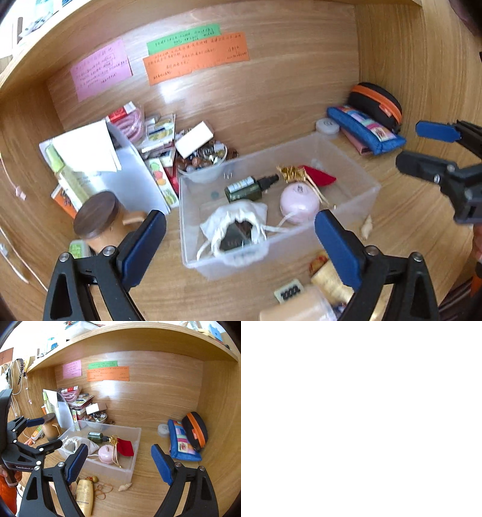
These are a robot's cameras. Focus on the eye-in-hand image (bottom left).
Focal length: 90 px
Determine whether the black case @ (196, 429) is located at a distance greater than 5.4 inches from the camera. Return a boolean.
True
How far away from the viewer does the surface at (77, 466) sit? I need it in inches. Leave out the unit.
3.0
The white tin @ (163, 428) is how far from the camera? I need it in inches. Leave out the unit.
14.7
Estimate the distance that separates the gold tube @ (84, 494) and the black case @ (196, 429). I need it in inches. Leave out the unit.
14.3
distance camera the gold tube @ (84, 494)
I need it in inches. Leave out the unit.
6.3
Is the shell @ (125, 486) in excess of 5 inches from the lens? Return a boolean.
True
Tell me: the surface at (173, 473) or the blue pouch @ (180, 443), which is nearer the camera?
surface at (173, 473)
